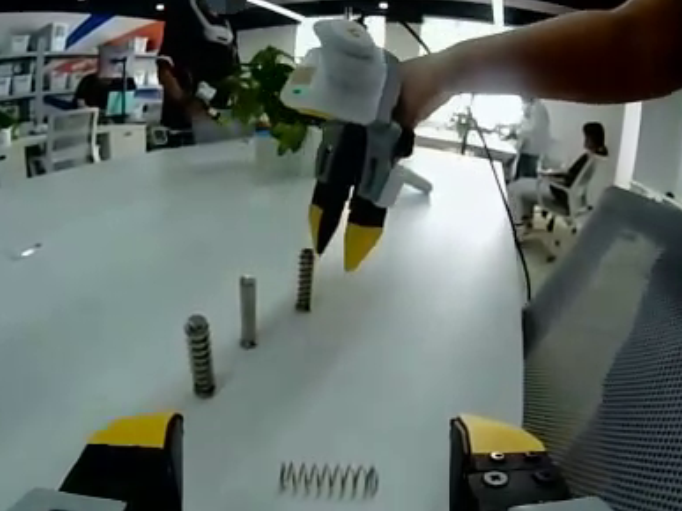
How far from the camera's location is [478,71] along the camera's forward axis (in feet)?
0.921

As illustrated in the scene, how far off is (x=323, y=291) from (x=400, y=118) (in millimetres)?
187

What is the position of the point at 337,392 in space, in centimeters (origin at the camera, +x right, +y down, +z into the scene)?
(-0.2, 9.4, 24.6)

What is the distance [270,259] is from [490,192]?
29.28 inches

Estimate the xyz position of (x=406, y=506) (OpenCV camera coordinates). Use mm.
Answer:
(35, 132, 162)

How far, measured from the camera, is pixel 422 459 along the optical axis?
194mm

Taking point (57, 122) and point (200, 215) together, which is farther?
point (57, 122)

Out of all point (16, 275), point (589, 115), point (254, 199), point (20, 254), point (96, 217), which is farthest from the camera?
point (589, 115)

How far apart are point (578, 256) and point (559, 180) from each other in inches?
137.68

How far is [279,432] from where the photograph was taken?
20.6cm

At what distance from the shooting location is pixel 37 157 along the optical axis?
2.142 meters

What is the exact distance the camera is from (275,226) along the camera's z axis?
0.554m

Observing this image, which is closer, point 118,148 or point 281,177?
point 281,177

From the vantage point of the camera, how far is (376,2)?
14.799 feet

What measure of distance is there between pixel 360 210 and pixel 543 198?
3535 mm

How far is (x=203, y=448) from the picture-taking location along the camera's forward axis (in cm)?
18.5

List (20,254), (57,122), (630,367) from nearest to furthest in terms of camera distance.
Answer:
(630,367)
(20,254)
(57,122)

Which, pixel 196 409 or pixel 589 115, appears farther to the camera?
pixel 589 115

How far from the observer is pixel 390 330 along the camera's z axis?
32.2 cm

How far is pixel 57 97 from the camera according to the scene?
133.72 inches

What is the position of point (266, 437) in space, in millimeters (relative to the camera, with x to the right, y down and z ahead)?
(-43, 109, 201)

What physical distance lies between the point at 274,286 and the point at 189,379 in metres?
0.157

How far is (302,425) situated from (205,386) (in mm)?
67
